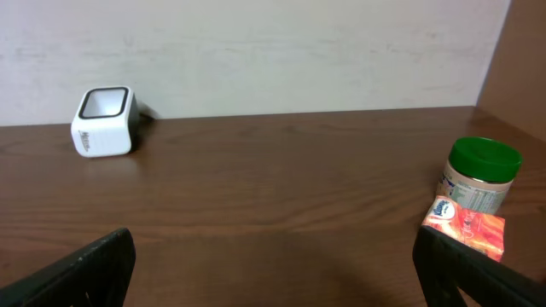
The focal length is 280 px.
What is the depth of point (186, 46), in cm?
53.9
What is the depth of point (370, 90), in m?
0.620
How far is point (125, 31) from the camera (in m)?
0.517
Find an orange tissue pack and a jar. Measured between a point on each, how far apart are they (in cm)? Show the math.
Orange tissue pack: at (474, 227), depth ~ 29.4 cm
Jar: at (484, 162), depth ~ 30.2 cm
Gap across the image ~ 7.1 cm
Depth gap = 30.2 - 29.4 = 0.8 cm
Total distance = sqrt(gap across the image**2 + depth gap**2) = sqrt(7.1**2 + 0.8**2) = 7.1 cm
